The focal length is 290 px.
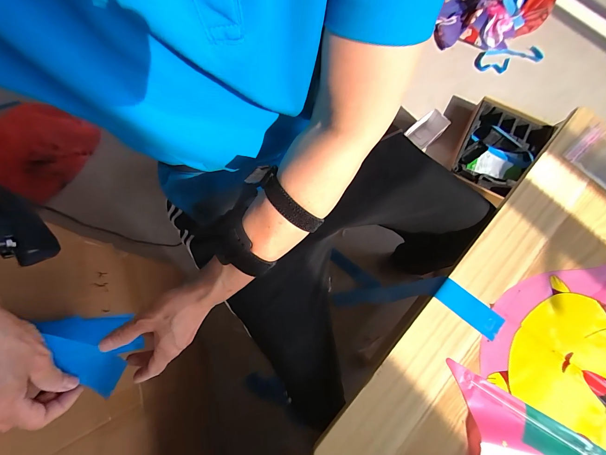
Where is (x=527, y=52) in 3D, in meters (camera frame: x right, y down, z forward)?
(0.942, -0.734, 1.214)

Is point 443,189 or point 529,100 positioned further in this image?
point 529,100

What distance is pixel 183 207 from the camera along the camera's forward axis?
42.4 cm

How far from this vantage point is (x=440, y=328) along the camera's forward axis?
0.445m

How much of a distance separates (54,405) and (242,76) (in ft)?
1.164

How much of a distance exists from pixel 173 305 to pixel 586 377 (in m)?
0.573

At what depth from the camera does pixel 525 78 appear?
1.206 metres

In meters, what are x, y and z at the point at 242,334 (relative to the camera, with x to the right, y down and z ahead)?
(-0.193, 0.346, 0.933)

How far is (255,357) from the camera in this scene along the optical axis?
91.3 cm

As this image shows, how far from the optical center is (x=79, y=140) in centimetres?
107.4

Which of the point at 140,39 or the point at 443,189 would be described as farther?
the point at 443,189

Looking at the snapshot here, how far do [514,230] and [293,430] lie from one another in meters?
0.752

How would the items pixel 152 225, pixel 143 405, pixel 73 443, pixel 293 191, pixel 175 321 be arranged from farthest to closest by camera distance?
pixel 152 225, pixel 143 405, pixel 73 443, pixel 175 321, pixel 293 191

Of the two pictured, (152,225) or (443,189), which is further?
(152,225)

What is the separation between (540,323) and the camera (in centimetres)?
44.9

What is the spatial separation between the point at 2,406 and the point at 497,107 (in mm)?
1450

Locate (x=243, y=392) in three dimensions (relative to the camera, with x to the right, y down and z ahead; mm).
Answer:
(-178, 494, 870)

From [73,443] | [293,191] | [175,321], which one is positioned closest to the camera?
[293,191]

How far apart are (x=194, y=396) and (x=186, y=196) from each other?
714mm

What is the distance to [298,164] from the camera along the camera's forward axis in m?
0.239

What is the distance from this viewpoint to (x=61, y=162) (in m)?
1.084

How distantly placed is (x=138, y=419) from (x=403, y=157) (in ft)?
2.108

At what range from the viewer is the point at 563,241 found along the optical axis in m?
0.494
